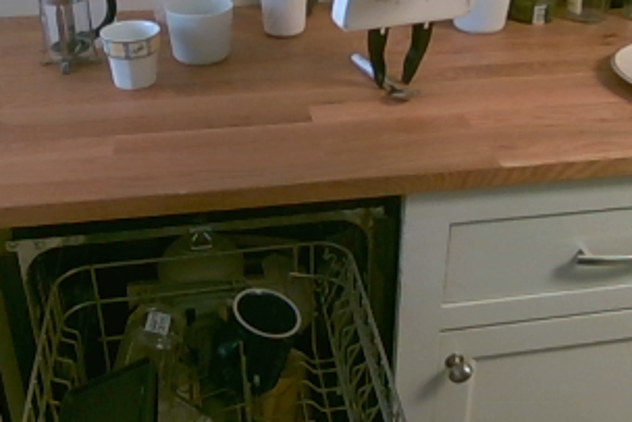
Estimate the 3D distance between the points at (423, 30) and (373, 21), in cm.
8.6
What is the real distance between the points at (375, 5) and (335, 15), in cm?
5.2
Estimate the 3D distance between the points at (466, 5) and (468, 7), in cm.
0.5
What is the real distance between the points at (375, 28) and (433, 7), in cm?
8.4
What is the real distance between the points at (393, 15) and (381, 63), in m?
0.074
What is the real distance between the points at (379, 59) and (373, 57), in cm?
1.2
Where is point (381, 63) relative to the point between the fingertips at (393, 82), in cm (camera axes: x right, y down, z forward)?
-2.1, -2.4, -3.9
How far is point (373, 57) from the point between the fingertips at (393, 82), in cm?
5.8
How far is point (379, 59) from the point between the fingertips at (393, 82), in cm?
5.8
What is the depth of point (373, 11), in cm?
107.1
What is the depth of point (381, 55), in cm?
112.0
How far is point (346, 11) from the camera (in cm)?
105.6
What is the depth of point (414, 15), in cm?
109.9
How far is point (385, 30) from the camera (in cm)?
110.2
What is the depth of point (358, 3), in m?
1.057
